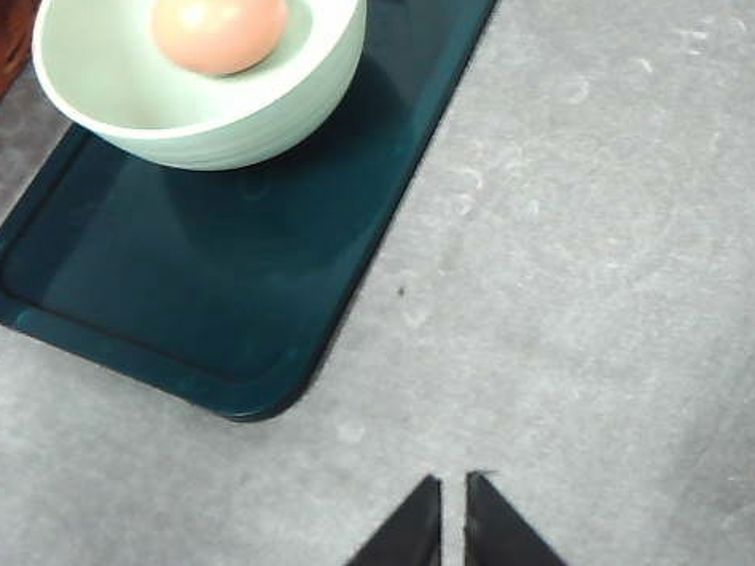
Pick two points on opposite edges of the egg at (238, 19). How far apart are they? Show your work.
Real span ≈ 5.8 cm
Endpoints: (150, 19), (287, 19)
Span in pixels = 287 - 150 = 137 px
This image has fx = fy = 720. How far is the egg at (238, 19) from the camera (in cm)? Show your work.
Distance from the camera = focal length · real span / span in pixels = 720 · 5.8 / 137 = 30.5 cm
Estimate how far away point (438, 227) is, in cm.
29.7
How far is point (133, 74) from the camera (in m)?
0.311
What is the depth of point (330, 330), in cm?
28.2
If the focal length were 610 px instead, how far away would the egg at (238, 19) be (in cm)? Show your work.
Distance from the camera = focal length · real span / span in pixels = 610 · 5.8 / 137 = 25.8 cm
